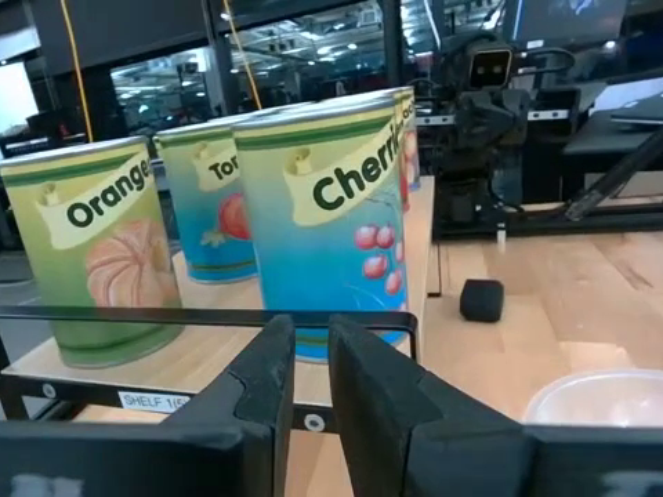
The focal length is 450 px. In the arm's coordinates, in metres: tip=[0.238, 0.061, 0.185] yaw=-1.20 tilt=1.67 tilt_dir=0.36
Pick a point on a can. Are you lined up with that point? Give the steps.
Can: at (319, 153)
Spot straight below the gripper: below the image
Offset right in the image ~ 0.013 m
Offset up in the image ~ 0.058 m
Image right, in the arm's axes = (cos(yaw), sin(yaw)) = (cos(-1.20), sin(-1.20)) = (0.362, -0.932)
Image up, in the arm's axes = (-sin(yaw), cos(yaw)) = (0.932, 0.362)
Move = offset right * image right + offset up * image up = 0.013 * (0.362, -0.932) + 0.058 * (0.932, 0.362) = (0.059, 0.009) m
Goal = tip + move = (0.238, 0.061) + (0.059, 0.009) = (0.297, 0.070) m
Length of the move = sqrt(0.059**2 + 0.009**2) = 0.060 m
Lined up (within 0.02 m)? 0.060 >= 0.02, so no
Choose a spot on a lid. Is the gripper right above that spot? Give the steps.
Lid: at (86, 149)
Spot straight below the gripper: below the image
Offset right in the image ~ -0.080 m
Offset up in the image ~ 0.089 m
Image right, in the arm's axes = (cos(yaw), sin(yaw)) = (cos(-1.20), sin(-1.20)) = (0.362, -0.932)
Image up, in the arm's axes = (-sin(yaw), cos(yaw)) = (0.932, 0.362)
Move = offset right * image right + offset up * image up = -0.080 * (0.362, -0.932) + 0.089 * (0.932, 0.362) = (0.054, 0.107) m
Goal = tip + move = (0.238, 0.061) + (0.054, 0.107) = (0.292, 0.168) m
Length of the move = sqrt(0.054**2 + 0.107**2) = 0.120 m
Lined up (within 0.02 m)? 0.120 >= 0.02, so no
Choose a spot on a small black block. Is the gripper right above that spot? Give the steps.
Small black block: at (481, 301)
Spot straight below the gripper: below the image
Offset right in the image ~ 0.197 m
Offset up in the image ~ 0.346 m
Image right, in the arm's axes = (cos(yaw), sin(yaw)) = (cos(-1.20), sin(-1.20)) = (0.362, -0.932)
Image up, in the arm's axes = (-sin(yaw), cos(yaw)) = (0.932, 0.362)
Move = offset right * image right + offset up * image up = 0.197 * (0.362, -0.932) + 0.346 * (0.932, 0.362) = (0.394, -0.058) m
Goal = tip + move = (0.238, 0.061) + (0.394, -0.058) = (0.632, 0.003) m
Length of the move = sqrt(0.394**2 + (-0.058)**2) = 0.398 m
Lined up (within 0.02 m)? 0.398 >= 0.02, so no
